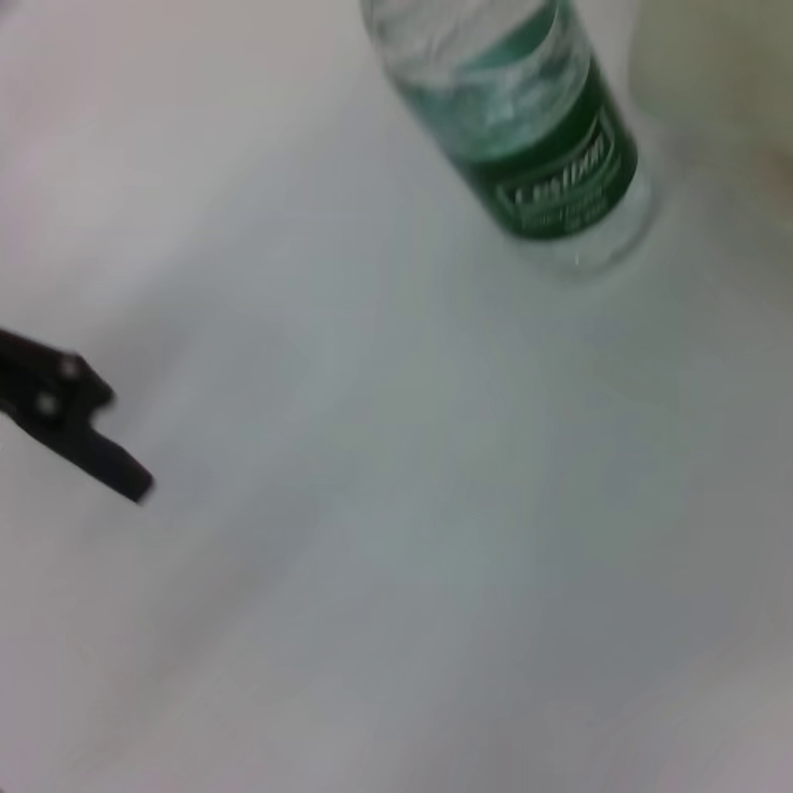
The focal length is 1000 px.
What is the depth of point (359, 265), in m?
0.430
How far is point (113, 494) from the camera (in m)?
0.433
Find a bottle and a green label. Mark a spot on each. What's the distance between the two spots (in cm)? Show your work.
Bottle: pixel (499, 78), depth ~ 29.1 cm
Green label: pixel (554, 189), depth ~ 32.9 cm
Offset across the image ~ 3.0 cm
Depth offset = 32.9 - 29.1 = 3.8 cm
Straight-line distance = sqrt(offset across the image**2 + depth offset**2) = sqrt(3.0**2 + 3.8**2) = 4.8 cm
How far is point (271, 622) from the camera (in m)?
0.376
